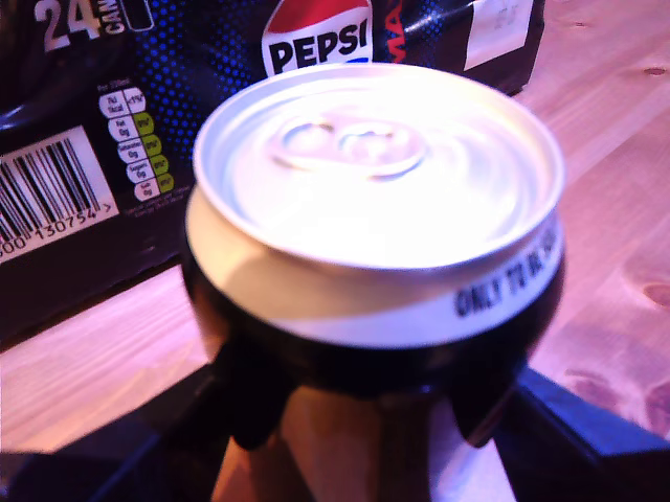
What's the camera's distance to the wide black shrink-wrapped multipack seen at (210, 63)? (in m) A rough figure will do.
0.17 m
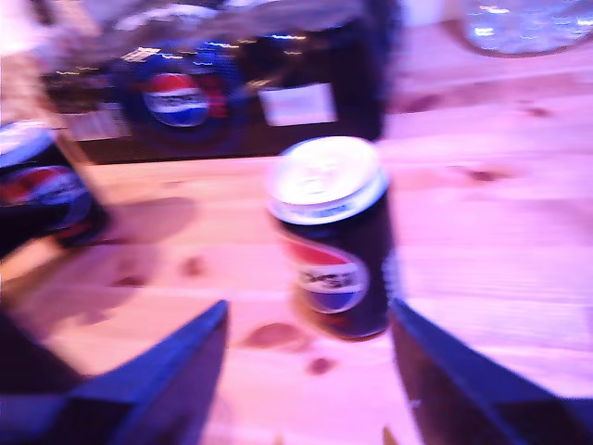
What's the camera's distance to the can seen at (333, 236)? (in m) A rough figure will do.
0.20 m
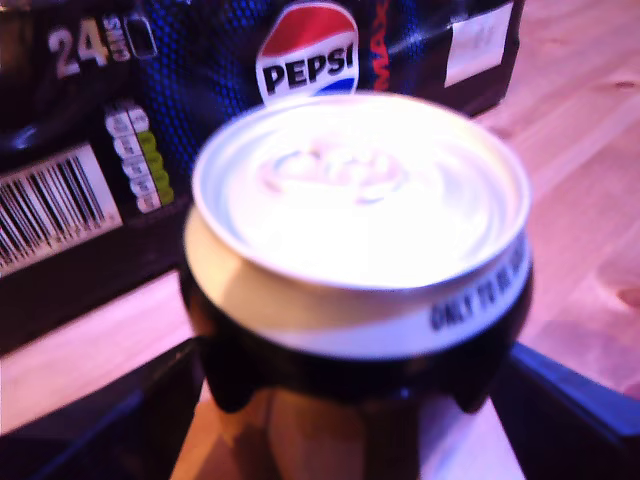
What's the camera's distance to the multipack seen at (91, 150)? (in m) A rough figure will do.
0.16 m
